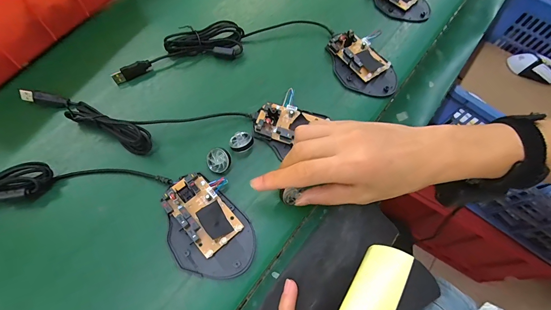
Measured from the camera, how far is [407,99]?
361 millimetres

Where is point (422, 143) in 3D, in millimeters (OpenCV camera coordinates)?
(128, -10, 252)

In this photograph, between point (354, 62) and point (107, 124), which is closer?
point (107, 124)

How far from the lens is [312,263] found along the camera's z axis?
0.890 ft

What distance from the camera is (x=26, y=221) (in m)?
0.28

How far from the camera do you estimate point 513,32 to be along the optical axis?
0.76 m

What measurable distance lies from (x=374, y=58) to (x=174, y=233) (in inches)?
12.75

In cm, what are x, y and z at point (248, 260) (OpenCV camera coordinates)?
(-2.5, 10.0, 27.4)

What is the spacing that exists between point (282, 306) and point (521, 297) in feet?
3.62

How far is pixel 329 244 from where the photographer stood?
280mm

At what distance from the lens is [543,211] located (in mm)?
638

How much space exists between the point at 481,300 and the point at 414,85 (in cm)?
96.6

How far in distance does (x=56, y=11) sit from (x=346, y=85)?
0.37m

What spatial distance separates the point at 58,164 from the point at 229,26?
0.25 m

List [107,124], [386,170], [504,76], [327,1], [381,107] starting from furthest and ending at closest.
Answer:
[504,76]
[327,1]
[381,107]
[107,124]
[386,170]

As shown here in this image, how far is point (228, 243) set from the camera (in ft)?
0.91

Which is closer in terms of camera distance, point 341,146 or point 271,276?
point 341,146

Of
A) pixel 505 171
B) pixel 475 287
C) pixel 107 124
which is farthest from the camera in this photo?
pixel 475 287

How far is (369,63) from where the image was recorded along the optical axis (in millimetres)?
375

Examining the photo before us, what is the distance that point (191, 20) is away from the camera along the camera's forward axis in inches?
16.62

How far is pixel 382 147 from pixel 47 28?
0.41 m

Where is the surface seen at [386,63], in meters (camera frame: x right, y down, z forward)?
(0.144, -0.119, 0.377)
